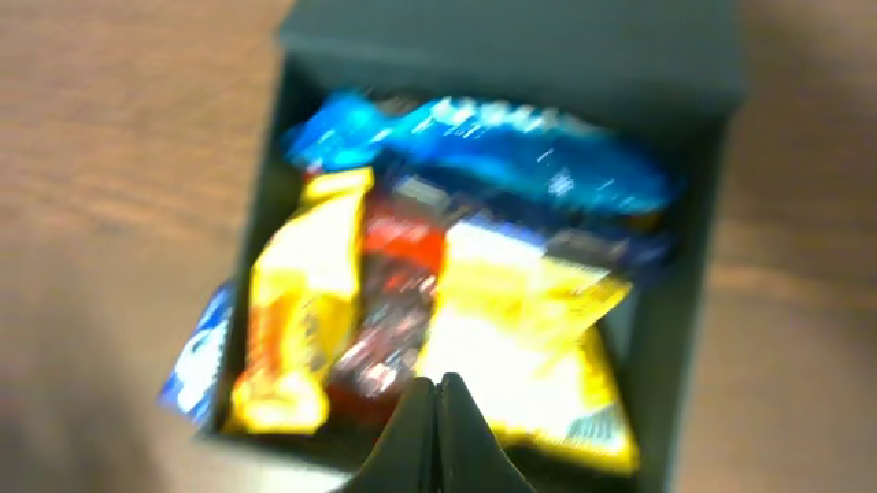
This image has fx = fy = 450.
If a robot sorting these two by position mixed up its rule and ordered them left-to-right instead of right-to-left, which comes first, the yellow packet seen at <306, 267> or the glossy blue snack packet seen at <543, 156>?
The yellow packet

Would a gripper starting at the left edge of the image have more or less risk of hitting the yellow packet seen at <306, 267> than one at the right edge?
More

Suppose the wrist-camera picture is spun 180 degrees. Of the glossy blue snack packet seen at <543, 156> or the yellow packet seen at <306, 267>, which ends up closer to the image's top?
The yellow packet

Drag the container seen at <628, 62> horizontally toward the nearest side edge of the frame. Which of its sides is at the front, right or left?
Right

